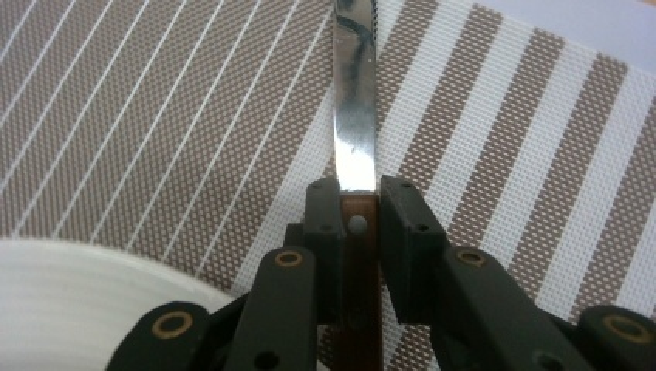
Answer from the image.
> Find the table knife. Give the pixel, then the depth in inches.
356,132, 3.7 inches
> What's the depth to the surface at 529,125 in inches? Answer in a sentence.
The surface at 529,125 has a depth from the camera of 4.4 inches.
